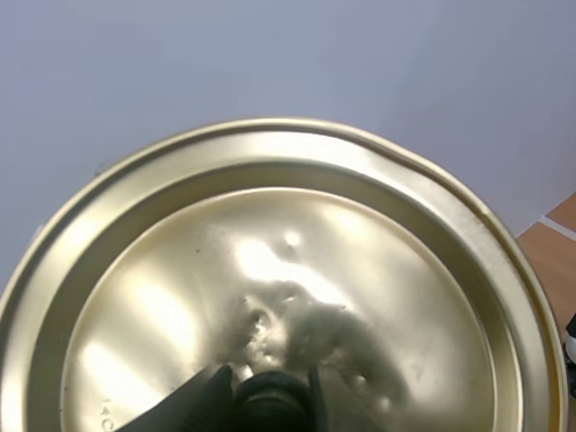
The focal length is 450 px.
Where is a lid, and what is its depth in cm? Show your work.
Pixel: (258, 245)
Opposite edges: (8, 285), (559, 344)
Size in pixels = √((559 − 8)² + (344 − 285)²) = 554 px
Actual size ≈ 17.0 cm
Depth = focal length × actual size / size in pixels = 450 × 17.0 / 554 = 13.8 cm
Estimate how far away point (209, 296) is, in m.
0.14
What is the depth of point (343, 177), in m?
0.14
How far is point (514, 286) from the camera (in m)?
0.14
